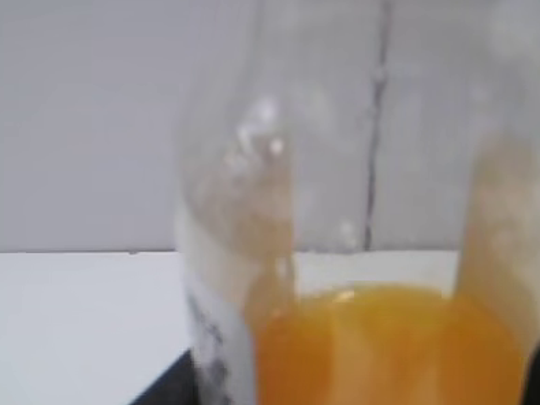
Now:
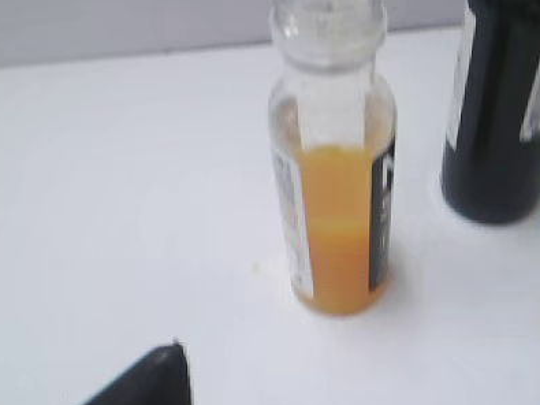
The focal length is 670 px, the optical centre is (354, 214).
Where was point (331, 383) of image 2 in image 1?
out of view
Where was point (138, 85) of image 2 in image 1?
[96, 285]
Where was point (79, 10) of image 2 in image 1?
[35, 176]
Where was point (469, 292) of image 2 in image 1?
out of view
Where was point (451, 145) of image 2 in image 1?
out of view
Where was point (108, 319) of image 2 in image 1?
out of view
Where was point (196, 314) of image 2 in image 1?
out of view
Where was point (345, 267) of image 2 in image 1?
out of view
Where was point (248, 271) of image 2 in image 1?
out of view
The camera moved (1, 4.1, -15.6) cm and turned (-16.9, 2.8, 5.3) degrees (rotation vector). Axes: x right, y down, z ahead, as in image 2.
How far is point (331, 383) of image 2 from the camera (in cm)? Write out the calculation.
In image 1: out of view, so can't triangulate
Depth ~ 32.8 cm
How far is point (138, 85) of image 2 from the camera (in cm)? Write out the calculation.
In image 1: (96, 285)
Lens distortion: small
Without the rotation = (96, 285) rotated by (16.9, -2.8, -5.3) degrees = (54, 111)
Shift in x = 54 - 138 = -84 px
Pixels from centre = 54 - 354 = -300 px
Depth = (focal length * move right - pixels from centre * move ahead) / shift = (670 * 1 - (-300) * (-15.6)) / (-84) = (670 - 4680) / (-84) = -4010 / (-84) = 47.7 cm
